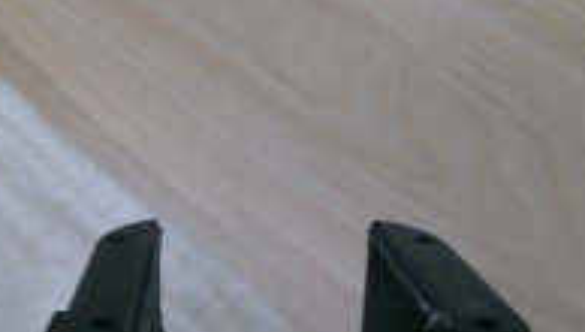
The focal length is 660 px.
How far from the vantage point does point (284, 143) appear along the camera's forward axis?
15.8 centimetres

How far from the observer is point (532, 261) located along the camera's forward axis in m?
0.141

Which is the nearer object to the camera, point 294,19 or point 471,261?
point 471,261

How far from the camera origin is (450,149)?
0.514 ft

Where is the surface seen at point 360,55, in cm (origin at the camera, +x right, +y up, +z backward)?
(1.6, 2.7, -17.3)

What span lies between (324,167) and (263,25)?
4.8 cm

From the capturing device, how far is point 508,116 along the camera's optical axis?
0.529ft

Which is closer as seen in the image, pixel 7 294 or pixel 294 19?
pixel 7 294

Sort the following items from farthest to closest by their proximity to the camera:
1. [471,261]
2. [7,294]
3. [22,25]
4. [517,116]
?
[22,25] > [517,116] > [471,261] > [7,294]

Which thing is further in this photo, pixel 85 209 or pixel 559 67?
pixel 559 67

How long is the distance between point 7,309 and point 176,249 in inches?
1.38

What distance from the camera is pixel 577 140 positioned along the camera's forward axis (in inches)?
6.19

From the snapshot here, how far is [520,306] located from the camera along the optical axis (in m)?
0.135

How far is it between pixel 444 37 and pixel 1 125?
0.113m

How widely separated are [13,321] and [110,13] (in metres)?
0.101

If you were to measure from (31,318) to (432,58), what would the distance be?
0.374 ft

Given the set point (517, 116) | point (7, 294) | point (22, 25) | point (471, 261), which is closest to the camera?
point (7, 294)

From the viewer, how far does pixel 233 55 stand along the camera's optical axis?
174 mm

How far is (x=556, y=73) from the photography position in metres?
0.168

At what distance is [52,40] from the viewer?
0.179m

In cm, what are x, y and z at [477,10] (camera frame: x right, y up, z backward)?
(4.6, 3.9, -18.0)

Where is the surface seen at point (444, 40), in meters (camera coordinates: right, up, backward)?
(0.037, 0.031, -0.175)
